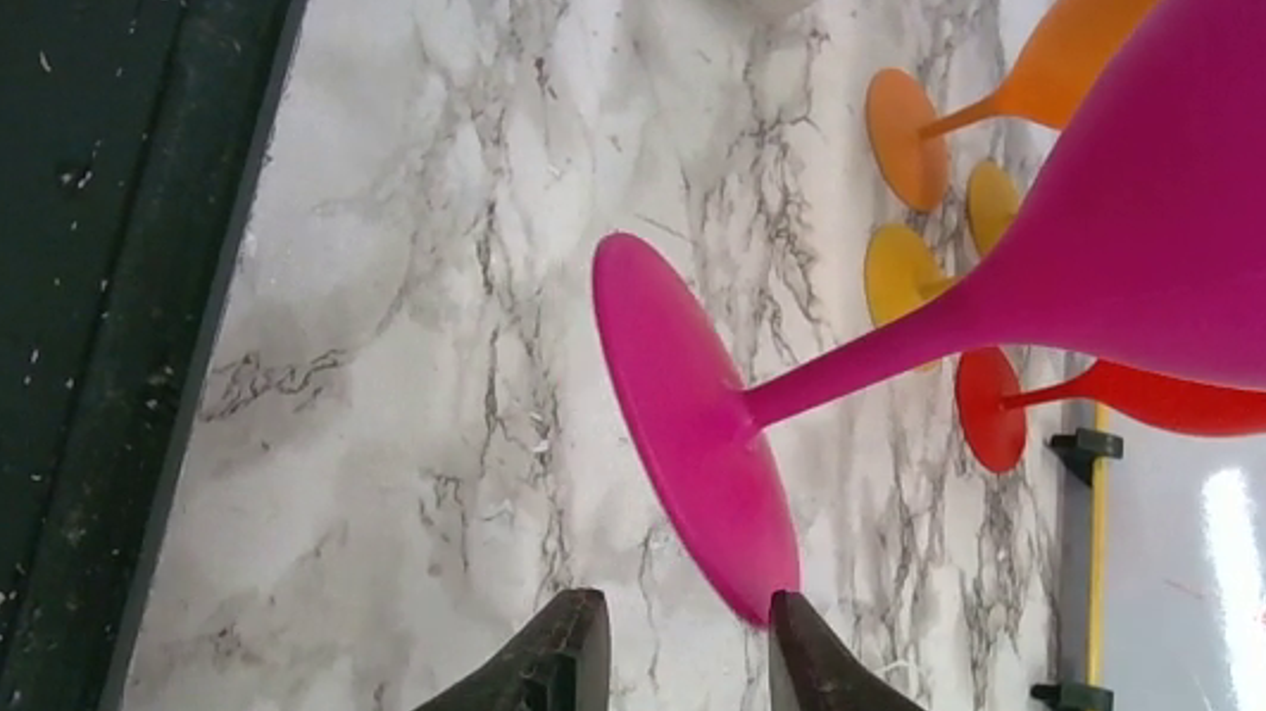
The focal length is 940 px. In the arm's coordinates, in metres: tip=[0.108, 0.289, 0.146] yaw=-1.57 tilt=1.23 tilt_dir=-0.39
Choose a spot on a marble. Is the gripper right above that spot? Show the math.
Marble: at (515, 91)
Going straight down, the gripper lands at: (684, 614)
Gap right in the image ~ 0.049 m (measured parallel to the ground, though from here the point appears left of the landing spot)
Gap up in the image ~ 0.180 m
Image right, in the arm's axes = (cos(yaw), sin(yaw)) = (cos(-1.57), sin(-1.57)) = (0.001, -1.000)
Image up, in the arm's axes = (-sin(yaw), cos(yaw)) = (1.000, 0.001)
Move = gap right * image right + gap up * image up = 0.049 * (0.001, -1.000) + 0.180 * (1.000, 0.001) = (0.180, -0.049) m
New position = tip + move = (0.108, 0.289) + (0.180, -0.049) = (0.288, 0.240) m
Distance to move = sqrt(0.180**2 + (-0.049)**2) = 0.187 m
Lined up (within 0.02 m)? 0.187 >= 0.02, so no
